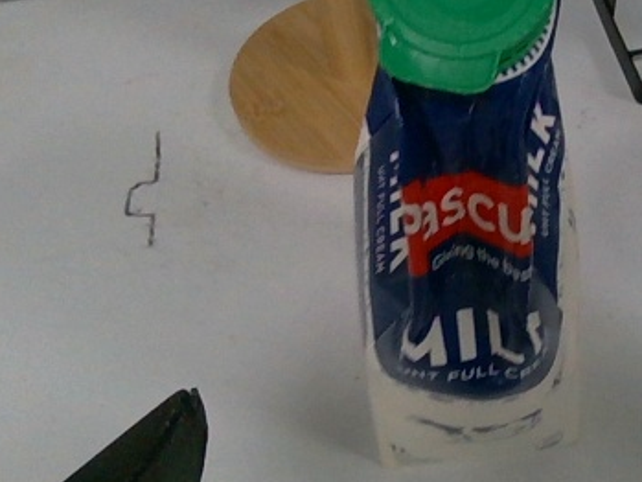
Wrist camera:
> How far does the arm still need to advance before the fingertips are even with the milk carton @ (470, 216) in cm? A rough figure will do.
4 centimeters.
